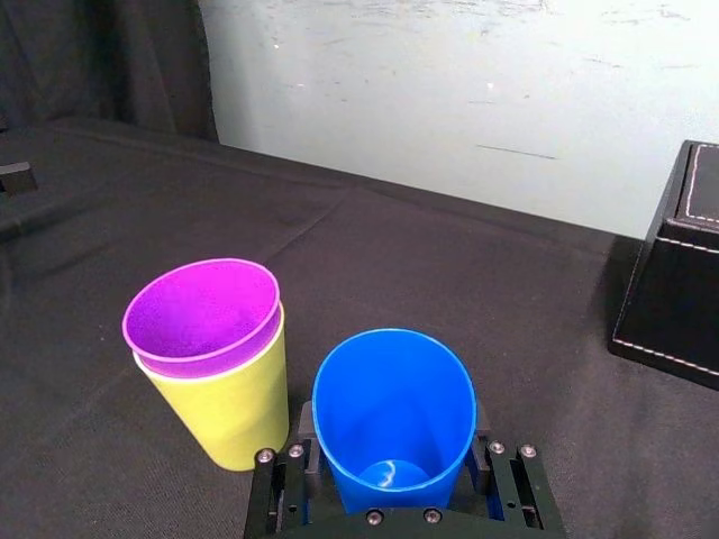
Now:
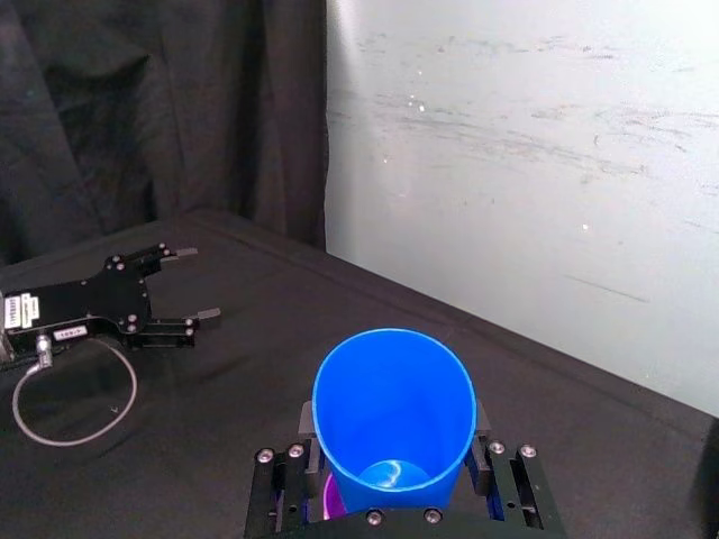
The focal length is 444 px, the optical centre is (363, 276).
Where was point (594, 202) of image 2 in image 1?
[497, 54]
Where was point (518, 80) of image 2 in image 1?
out of view
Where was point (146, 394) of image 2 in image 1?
out of view
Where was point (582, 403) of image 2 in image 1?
[486, 239]
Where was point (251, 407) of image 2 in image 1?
[107, 289]
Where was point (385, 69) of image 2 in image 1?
out of view
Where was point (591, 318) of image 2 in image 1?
[505, 187]
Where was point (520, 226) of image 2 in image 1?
[425, 96]
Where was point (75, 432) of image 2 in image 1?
out of view
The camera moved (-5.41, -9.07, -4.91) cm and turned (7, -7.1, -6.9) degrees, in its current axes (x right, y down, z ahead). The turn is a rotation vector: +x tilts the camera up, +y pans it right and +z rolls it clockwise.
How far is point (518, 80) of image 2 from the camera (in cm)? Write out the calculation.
Match in image 1: out of view, so can't triangulate
Estimated depth: about 65.8 cm
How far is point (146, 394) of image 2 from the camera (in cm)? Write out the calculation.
Match in image 1: out of view, so can't triangulate
Estimated depth: about 43.0 cm
